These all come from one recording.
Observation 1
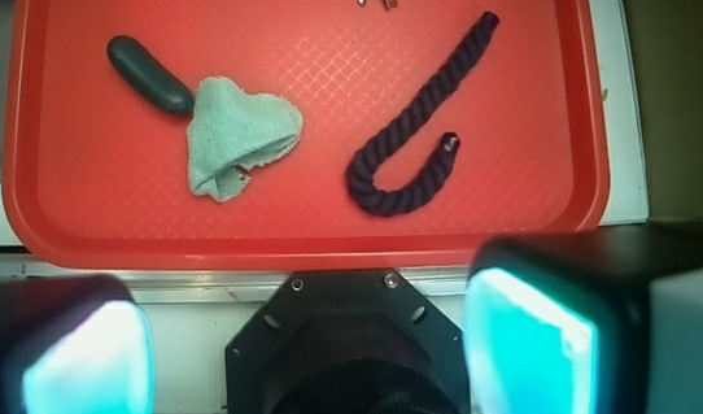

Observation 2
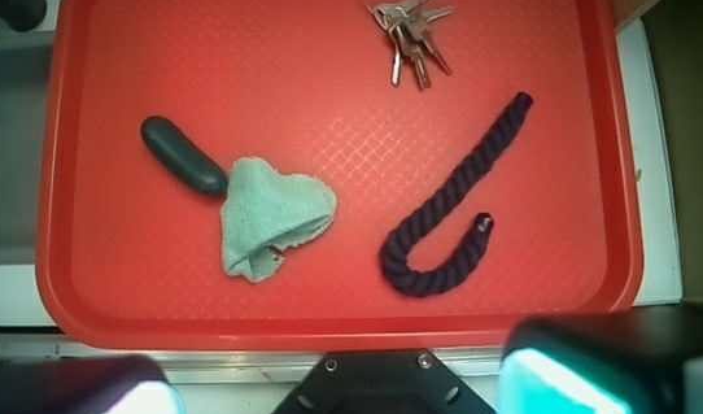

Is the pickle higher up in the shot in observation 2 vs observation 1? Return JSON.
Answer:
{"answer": "no"}
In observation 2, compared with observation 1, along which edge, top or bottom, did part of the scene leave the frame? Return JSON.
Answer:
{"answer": "bottom"}
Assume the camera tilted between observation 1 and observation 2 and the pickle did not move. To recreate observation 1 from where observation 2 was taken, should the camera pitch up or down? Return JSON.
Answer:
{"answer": "down"}
